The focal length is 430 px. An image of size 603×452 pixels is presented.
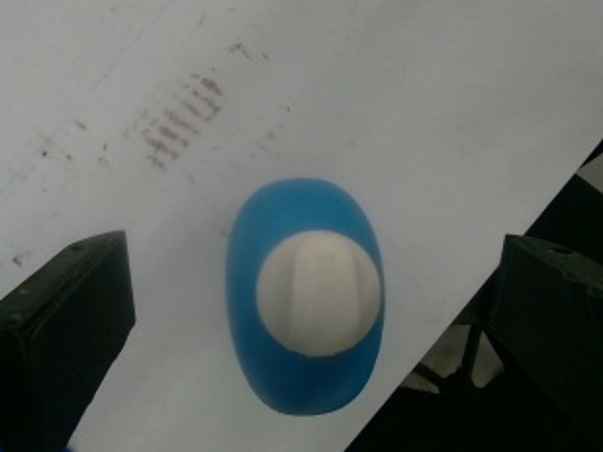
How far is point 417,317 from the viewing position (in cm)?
31.1

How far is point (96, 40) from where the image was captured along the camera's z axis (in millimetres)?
289

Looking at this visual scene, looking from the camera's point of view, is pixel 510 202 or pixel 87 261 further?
pixel 510 202

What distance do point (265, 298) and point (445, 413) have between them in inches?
16.73

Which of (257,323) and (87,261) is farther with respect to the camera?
(257,323)

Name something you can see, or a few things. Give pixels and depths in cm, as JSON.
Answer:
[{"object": "white ribbed cap", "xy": [320, 290], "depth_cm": 10.3}]

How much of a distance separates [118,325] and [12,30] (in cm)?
29.8

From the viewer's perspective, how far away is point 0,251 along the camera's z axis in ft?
0.908

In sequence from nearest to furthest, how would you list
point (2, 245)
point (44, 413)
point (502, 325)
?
1. point (44, 413)
2. point (502, 325)
3. point (2, 245)

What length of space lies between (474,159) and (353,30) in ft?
0.423

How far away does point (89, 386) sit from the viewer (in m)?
0.078

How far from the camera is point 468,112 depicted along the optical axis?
0.319 m

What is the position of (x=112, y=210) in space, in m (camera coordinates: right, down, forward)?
(-0.132, -0.011, 0.286)

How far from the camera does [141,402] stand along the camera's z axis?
11.25 inches

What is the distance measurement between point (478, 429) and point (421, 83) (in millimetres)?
355

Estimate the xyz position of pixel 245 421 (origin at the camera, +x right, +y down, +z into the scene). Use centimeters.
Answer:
(-3.9, 13.7, 29.4)

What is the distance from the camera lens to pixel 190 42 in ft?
0.973

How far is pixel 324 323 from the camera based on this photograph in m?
0.105
